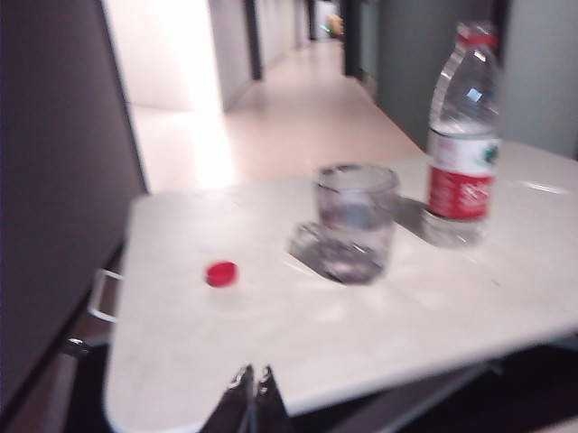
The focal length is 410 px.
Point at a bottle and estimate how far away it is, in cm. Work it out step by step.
Position in the image: (464, 142)
Endpoints: (456, 245), (471, 23)
Apparent size = √((471 − 456)² + (245 − 23)²) = 223 px
Real size ≈ 22.8 cm
Depth = focal length × real size ÷ apparent size = 410 × 22.8 ÷ 223 = 41.9 cm
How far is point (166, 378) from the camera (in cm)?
31.8
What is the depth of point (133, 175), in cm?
246.6
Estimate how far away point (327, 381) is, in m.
0.31
